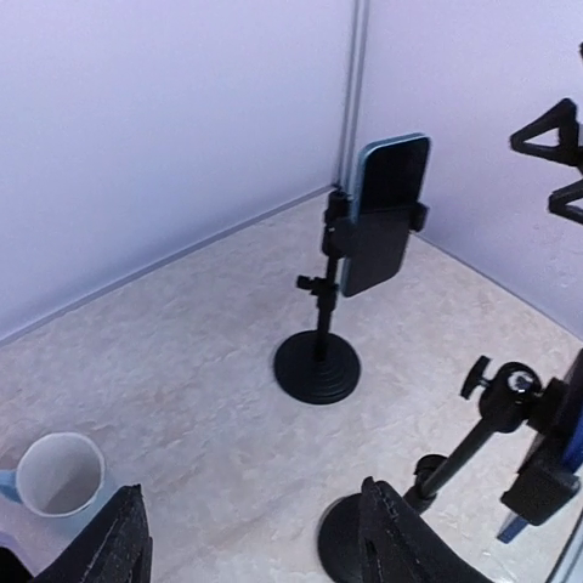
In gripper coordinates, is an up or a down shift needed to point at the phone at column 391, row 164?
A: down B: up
B: up
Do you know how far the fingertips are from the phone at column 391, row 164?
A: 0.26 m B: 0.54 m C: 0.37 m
A: 0.26 m
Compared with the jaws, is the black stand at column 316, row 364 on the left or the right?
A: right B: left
A: right
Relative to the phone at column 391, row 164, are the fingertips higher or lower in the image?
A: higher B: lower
B: lower
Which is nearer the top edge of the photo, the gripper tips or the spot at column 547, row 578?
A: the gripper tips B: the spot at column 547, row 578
A: the gripper tips
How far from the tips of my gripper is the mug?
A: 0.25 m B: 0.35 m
B: 0.35 m
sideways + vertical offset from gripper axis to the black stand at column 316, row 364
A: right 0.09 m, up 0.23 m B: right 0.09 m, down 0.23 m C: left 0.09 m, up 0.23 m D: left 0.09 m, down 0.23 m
B: right 0.09 m, down 0.23 m
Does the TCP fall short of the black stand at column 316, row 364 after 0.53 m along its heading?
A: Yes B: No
B: No
